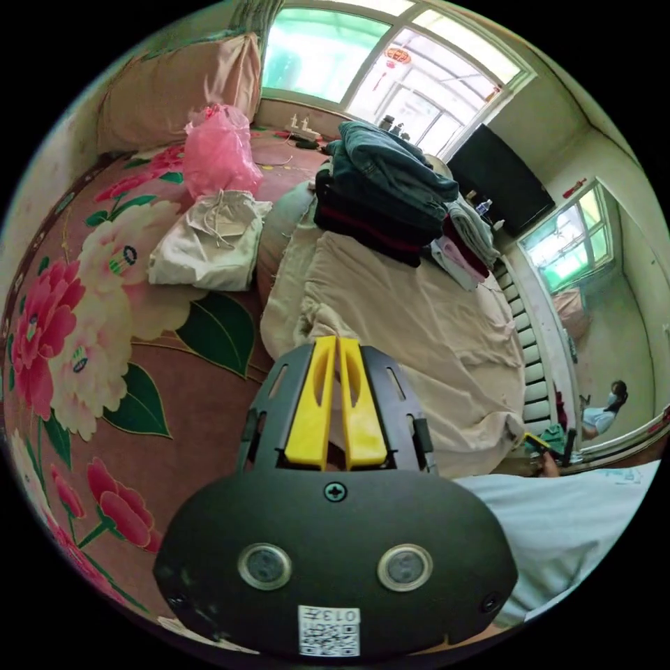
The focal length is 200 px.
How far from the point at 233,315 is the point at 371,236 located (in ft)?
1.391

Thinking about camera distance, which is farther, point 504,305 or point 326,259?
point 504,305

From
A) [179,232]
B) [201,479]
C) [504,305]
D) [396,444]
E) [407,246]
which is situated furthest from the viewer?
[504,305]

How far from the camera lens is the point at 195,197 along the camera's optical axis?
0.475 metres

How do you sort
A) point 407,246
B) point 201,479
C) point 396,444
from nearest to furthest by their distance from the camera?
1. point 396,444
2. point 201,479
3. point 407,246

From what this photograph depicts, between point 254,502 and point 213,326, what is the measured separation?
1.446 feet

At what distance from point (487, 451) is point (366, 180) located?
2.641ft

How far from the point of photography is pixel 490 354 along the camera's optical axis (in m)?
0.594

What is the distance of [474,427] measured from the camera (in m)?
0.445

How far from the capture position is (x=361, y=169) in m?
0.326

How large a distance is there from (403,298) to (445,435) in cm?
36.4

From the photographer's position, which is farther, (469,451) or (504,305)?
(504,305)

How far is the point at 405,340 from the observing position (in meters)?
0.437

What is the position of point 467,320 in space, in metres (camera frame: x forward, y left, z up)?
(0.613, -0.465, 0.065)

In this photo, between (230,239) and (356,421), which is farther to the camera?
(230,239)

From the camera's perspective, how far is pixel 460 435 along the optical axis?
41.3 cm

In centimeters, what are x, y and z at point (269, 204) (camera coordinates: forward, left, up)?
(54.3, 23.0, 45.1)

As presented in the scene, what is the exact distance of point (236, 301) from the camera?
428mm

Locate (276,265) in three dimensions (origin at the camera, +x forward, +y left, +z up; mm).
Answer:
(402, 136, 161)

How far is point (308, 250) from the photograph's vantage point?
0.449 meters

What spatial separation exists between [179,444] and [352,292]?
0.502 meters

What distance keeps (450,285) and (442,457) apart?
23.26 inches

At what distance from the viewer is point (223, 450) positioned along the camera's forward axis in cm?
31.6
